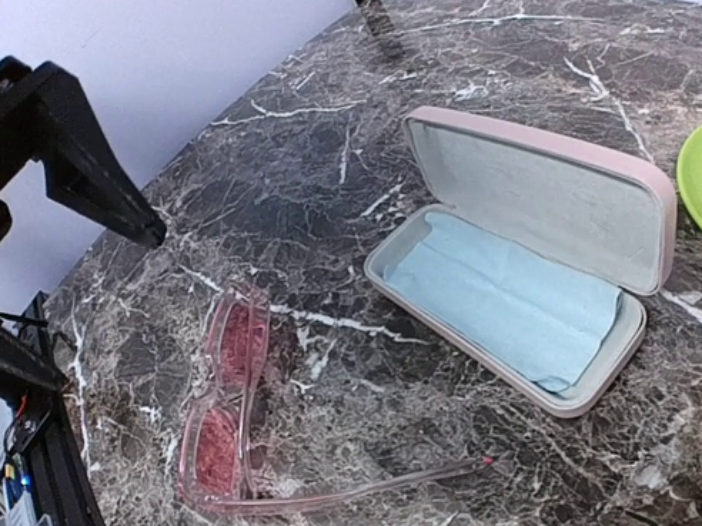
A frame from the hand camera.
For my lab report, what is the width of the light blue cloth?
5.7 centimeters
Give the 3D distance separating the light blue cloth located at (541, 315) and the pink case located at (588, 205).
6.1 centimeters
